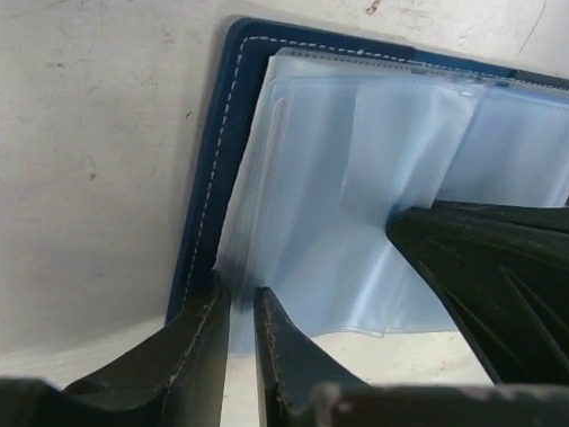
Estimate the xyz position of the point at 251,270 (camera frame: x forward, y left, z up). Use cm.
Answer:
(15.1, 1.0, -1.8)

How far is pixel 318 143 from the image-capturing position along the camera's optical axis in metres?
0.139

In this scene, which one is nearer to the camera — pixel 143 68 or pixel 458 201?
pixel 143 68

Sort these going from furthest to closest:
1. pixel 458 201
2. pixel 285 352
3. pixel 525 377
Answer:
pixel 458 201 > pixel 525 377 > pixel 285 352

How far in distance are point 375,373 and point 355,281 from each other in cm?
7.3

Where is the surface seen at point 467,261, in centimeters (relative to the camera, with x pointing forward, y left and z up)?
(15.1, -5.6, -1.5)

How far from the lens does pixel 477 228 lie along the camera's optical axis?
5.83 inches

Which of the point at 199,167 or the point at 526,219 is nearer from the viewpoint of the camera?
the point at 199,167

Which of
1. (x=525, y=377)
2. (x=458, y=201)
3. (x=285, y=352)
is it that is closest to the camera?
(x=285, y=352)

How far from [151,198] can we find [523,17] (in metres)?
0.127

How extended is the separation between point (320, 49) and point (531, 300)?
0.091 m

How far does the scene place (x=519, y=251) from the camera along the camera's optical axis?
140mm

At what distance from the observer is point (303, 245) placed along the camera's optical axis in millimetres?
156

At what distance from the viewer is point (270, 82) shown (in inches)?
4.85

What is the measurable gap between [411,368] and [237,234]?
0.144 metres

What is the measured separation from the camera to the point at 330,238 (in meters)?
0.161

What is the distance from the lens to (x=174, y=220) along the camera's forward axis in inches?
5.19

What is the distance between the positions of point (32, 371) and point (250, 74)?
0.102 meters

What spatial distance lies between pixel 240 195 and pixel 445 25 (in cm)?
7.7

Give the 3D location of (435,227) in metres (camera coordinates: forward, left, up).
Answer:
(0.154, -0.047, -0.004)

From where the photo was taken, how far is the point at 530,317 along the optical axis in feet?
0.462

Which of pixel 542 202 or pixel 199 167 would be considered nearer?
pixel 199 167

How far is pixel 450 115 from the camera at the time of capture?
155 millimetres
